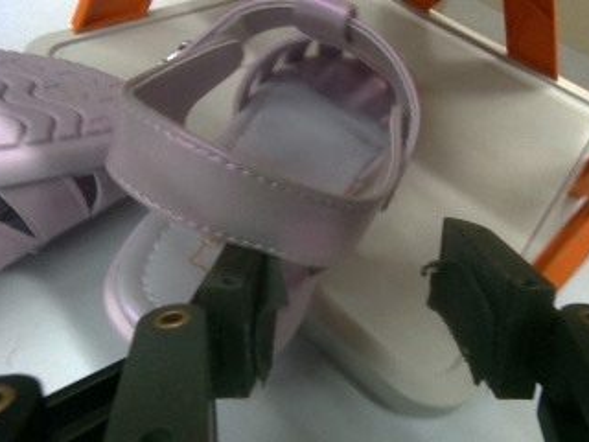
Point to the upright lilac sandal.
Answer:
(264, 174)

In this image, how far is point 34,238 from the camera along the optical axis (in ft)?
0.377

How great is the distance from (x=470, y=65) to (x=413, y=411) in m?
0.229

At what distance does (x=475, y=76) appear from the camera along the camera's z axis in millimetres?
251

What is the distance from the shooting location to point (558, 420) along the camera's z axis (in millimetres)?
62

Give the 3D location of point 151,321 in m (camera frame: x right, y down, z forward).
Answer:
(-0.022, 0.016, 0.064)

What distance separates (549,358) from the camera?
0.218 ft

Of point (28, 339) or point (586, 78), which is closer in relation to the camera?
point (28, 339)

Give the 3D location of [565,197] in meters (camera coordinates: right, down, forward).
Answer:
(0.131, -0.011, 0.184)

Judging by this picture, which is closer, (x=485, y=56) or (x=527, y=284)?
(x=527, y=284)

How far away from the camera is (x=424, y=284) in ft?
0.472

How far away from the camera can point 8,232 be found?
10.7 cm

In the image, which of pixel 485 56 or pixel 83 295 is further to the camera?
pixel 485 56

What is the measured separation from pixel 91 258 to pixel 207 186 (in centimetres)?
8.9

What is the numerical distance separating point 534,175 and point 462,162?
0.130 feet

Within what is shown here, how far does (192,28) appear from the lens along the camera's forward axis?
9.05 inches

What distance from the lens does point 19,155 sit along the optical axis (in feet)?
0.328

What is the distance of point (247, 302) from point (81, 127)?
78 mm
